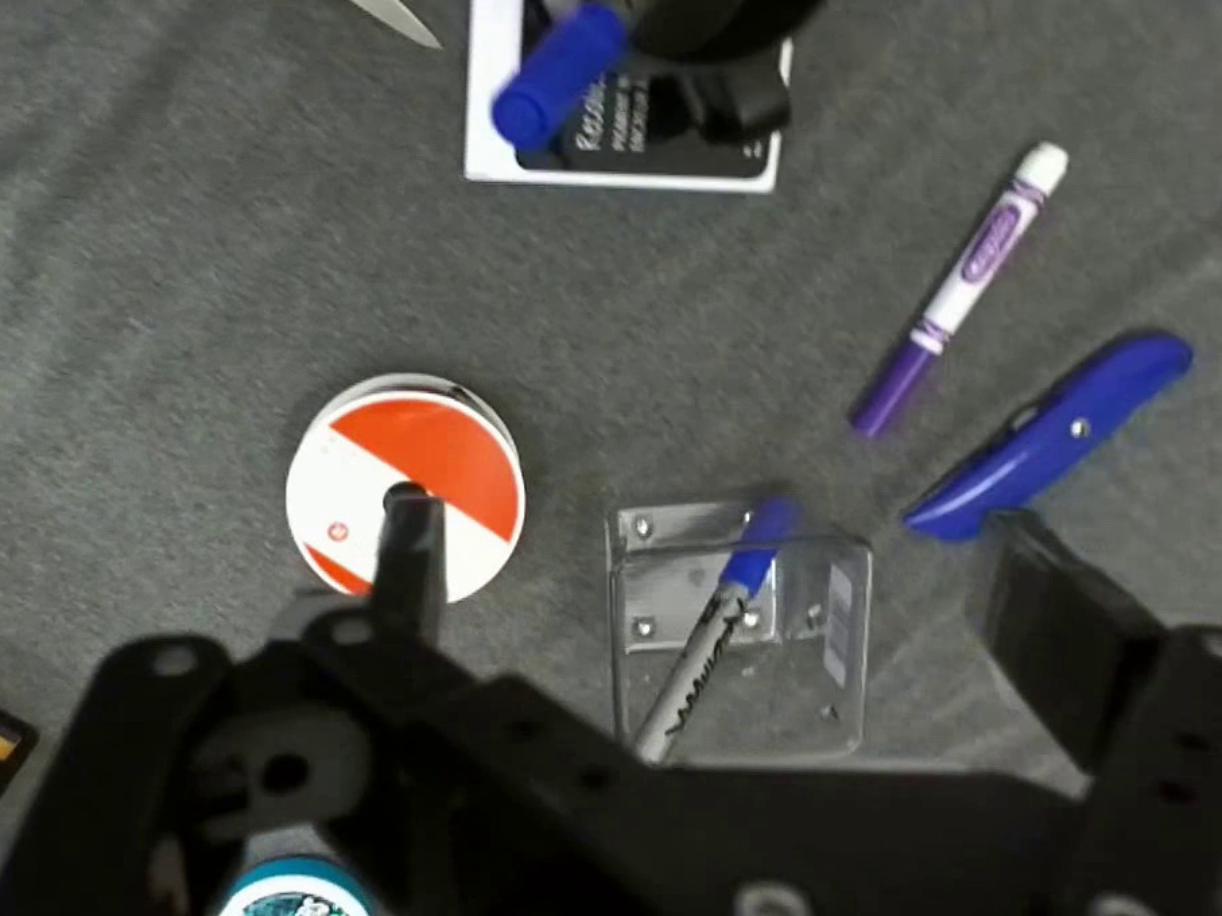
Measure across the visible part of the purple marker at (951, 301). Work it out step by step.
True size ≈ 14.1 cm
Edges: (863, 434), (1056, 146)
Apparent size = √((1056 − 863)² + (434 − 146)²) = 347 px
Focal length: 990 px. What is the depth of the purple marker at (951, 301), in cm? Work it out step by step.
Distance = focal length × true size / apparent size = 990 × 14.1 / 347 = 40.2 cm
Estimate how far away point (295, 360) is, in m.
0.419
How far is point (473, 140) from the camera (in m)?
0.394
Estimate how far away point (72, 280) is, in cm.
40.4
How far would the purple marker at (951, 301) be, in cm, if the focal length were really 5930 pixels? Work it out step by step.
Distance = focal length × true size / apparent size = 5930 × 14.1 / 347 = 241.0 cm
